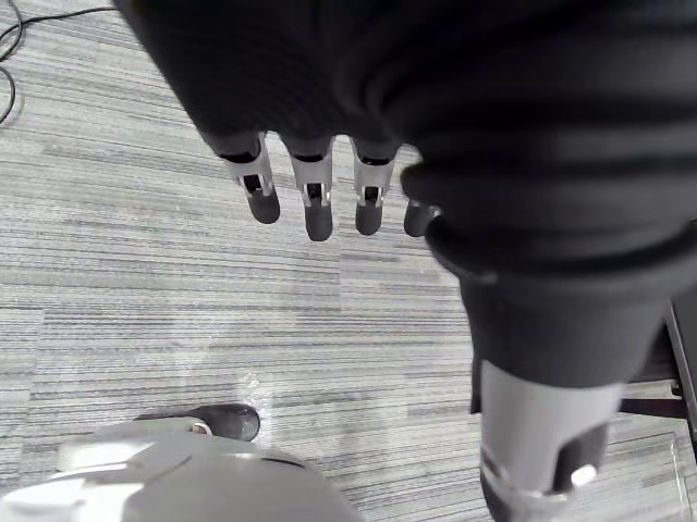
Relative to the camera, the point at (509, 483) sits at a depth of 9.2 cm.
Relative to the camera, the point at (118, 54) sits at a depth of 58.4 cm.
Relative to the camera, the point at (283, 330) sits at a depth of 57.8 cm.
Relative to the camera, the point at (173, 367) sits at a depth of 51.5 cm.
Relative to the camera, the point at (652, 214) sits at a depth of 5.5 cm.
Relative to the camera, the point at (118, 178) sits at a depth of 54.3 cm.
